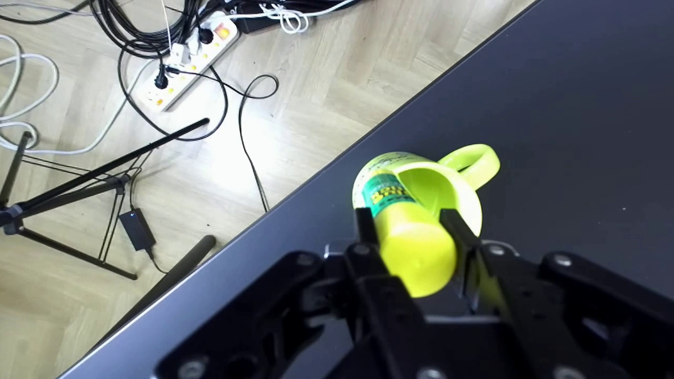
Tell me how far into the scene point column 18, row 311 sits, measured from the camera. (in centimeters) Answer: 120 cm
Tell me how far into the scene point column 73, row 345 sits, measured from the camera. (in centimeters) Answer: 122 cm
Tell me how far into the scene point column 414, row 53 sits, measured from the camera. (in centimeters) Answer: 107 cm
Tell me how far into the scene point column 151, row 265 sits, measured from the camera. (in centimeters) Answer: 117 cm
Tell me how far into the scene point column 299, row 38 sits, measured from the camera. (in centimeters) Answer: 105 cm
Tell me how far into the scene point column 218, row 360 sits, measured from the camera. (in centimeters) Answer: 8 cm
